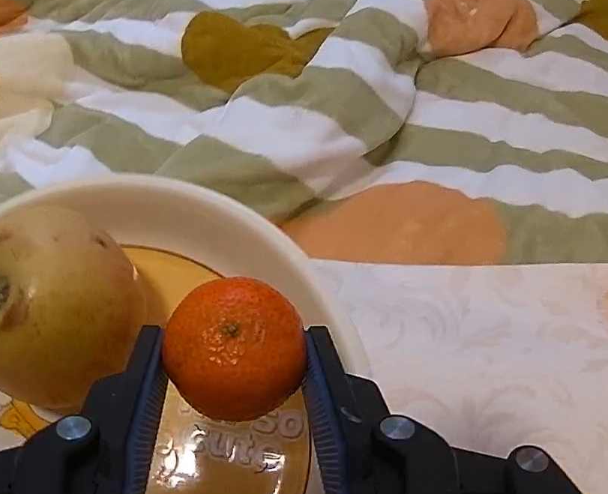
Roughly how far is the pear located at (47, 305) from the plate located at (305, 267) in the actual scene (millimetres)?

85

What is the Euclidean distance between the surface at (597, 371) and the surface at (486, 369) (millimetres)?

60

The pear located at (47, 305) and the plate located at (305, 267): which one is nearer to the camera?

pear

If I'm looking through this camera, how far away is the surface at (25, 322) (millimetres)?

114

Which is more close to camera, the surface at (410, 60) or the surface at (597, 371)?

surface at (597, 371)

I wonder if the surface at (486, 369) is further away from the camera than the surface at (193, 38). (Y/N)

N

